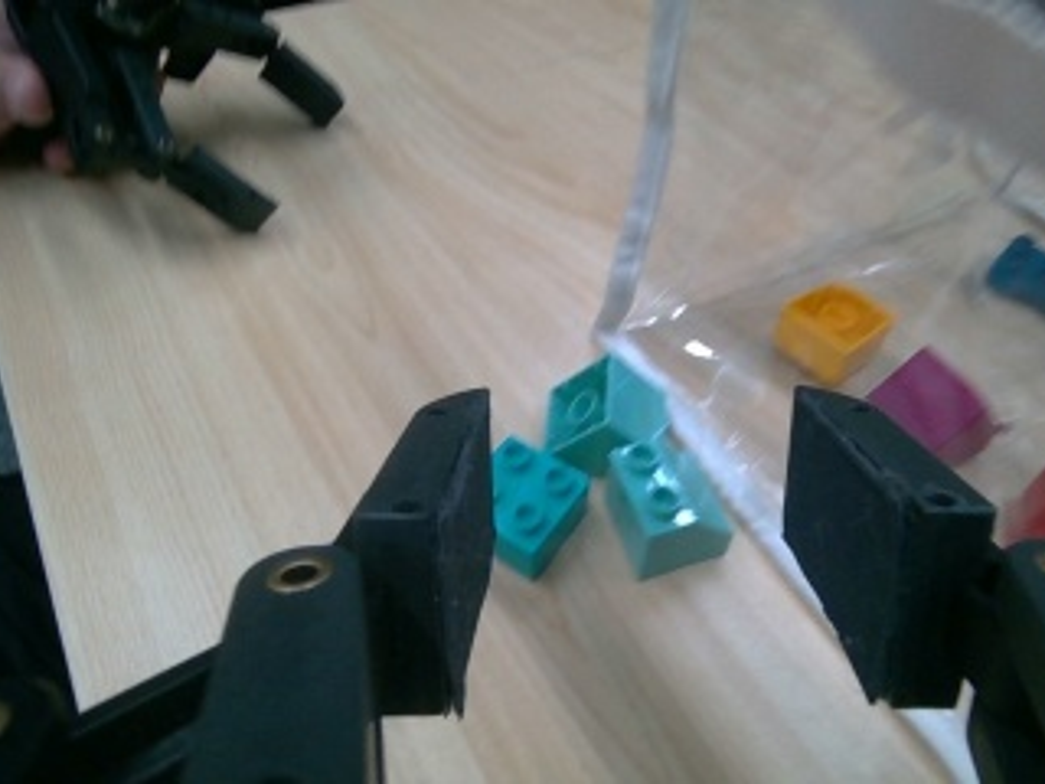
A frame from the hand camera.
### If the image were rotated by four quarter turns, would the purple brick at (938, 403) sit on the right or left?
right

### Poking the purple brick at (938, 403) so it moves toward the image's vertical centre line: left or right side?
right

